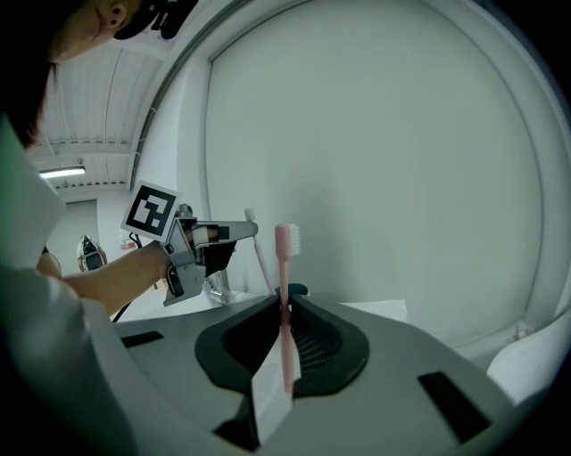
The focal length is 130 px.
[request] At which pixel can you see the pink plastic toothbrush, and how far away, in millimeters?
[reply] x=287, y=243, 101 mm
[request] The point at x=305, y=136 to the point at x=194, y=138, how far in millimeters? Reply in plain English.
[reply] Estimated: 650 mm.
